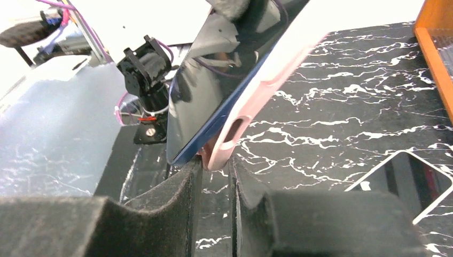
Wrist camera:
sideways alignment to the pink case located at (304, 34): 2.9 centimetres to the right
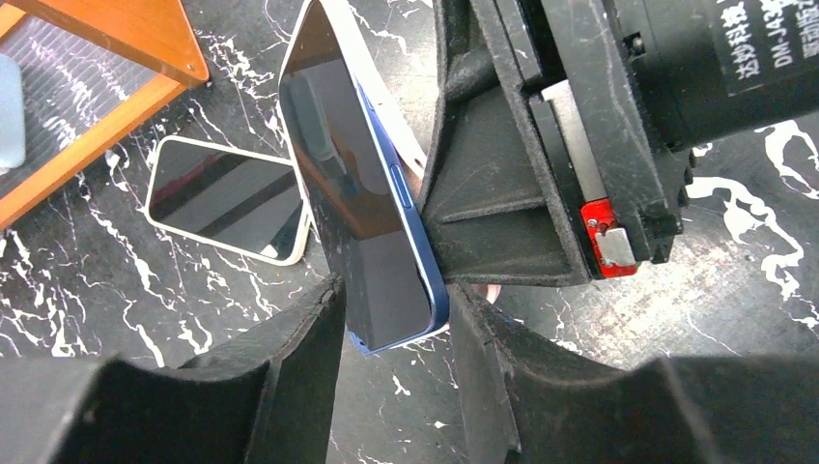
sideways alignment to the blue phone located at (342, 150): 2.2 centimetres to the left
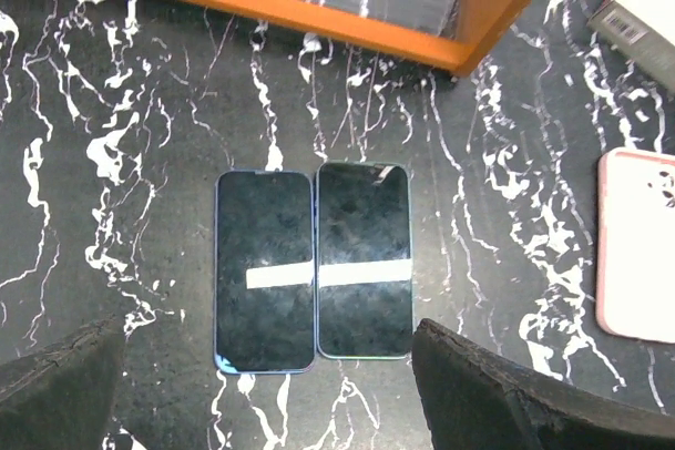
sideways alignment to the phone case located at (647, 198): 30.4 centimetres to the right
